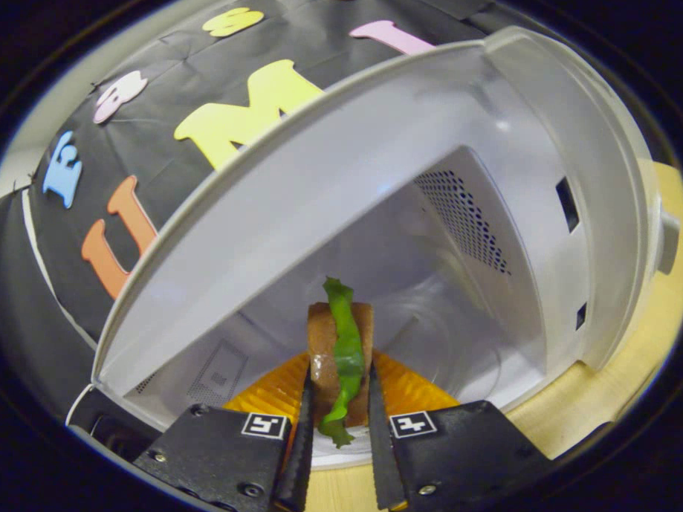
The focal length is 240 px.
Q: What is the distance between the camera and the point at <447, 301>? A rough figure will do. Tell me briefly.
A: Approximately 248 millimetres.
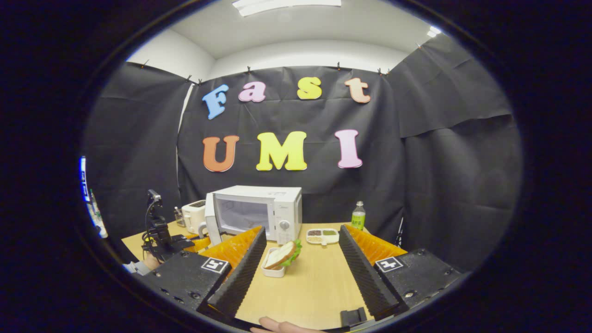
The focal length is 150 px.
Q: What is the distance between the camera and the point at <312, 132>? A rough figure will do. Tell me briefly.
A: Approximately 1008 millimetres.
